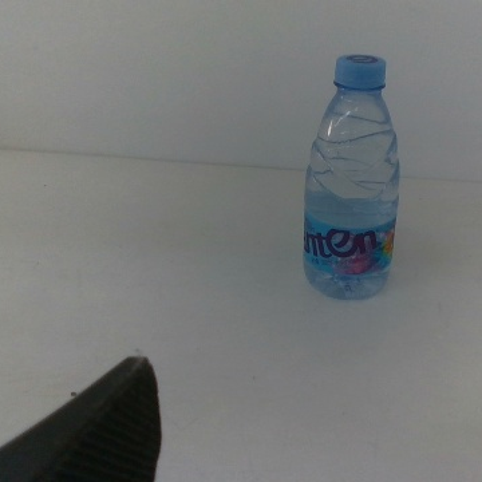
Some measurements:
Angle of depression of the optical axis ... 30°
